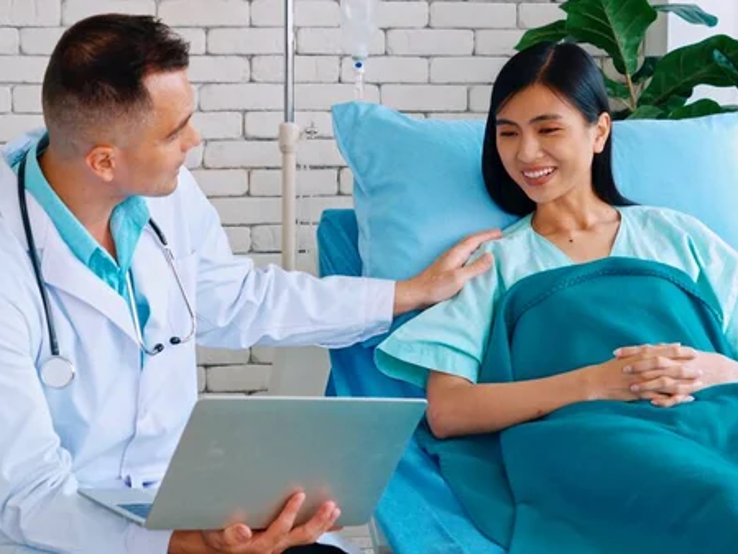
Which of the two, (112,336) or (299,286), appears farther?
(299,286)

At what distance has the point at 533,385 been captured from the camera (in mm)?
2185

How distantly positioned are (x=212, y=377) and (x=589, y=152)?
1.54 meters

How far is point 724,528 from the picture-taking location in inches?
66.3

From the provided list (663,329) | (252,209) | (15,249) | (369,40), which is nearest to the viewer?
(15,249)

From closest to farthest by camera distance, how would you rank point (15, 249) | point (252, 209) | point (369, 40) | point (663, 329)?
point (15, 249) → point (663, 329) → point (369, 40) → point (252, 209)

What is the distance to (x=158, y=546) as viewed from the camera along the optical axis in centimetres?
176

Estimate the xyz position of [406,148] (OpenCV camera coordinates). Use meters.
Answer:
(0.07, -0.23, 2.62)

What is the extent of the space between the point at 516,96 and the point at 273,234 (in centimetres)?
139

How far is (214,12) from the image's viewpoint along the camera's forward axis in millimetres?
3598

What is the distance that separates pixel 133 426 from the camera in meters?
1.99

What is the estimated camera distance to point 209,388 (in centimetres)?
375

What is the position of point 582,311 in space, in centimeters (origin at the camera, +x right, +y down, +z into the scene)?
(33, 5, 228)

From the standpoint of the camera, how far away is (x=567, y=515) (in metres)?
1.96

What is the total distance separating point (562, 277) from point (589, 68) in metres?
0.37

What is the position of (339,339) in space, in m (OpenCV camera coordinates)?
(-0.05, 0.10, 2.41)

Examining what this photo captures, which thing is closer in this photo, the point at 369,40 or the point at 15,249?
the point at 15,249

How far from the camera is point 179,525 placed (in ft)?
5.54

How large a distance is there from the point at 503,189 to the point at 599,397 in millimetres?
545

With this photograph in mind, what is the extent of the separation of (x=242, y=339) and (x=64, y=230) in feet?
1.64

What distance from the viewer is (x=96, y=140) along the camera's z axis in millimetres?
1885

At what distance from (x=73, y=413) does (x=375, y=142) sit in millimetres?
925

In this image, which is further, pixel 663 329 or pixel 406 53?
pixel 406 53
